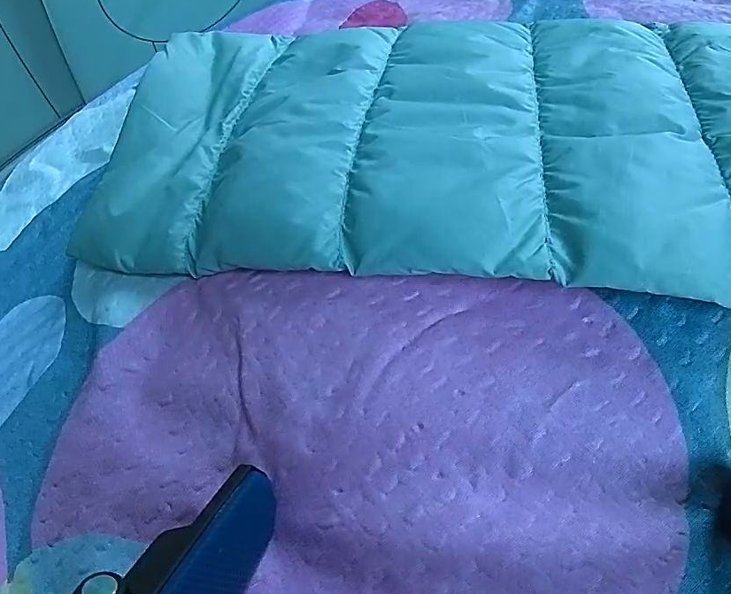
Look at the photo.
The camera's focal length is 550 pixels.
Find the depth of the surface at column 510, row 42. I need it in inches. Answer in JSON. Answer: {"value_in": 7.3}
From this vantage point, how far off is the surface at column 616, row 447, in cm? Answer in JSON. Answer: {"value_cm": 9.7}
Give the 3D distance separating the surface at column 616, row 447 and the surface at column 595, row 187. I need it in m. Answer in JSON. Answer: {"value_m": 0.066}
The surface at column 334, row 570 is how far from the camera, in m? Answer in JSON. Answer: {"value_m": 0.096}
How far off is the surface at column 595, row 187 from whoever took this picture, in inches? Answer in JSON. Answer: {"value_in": 5.0}
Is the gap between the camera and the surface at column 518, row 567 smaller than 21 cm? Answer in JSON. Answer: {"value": true}
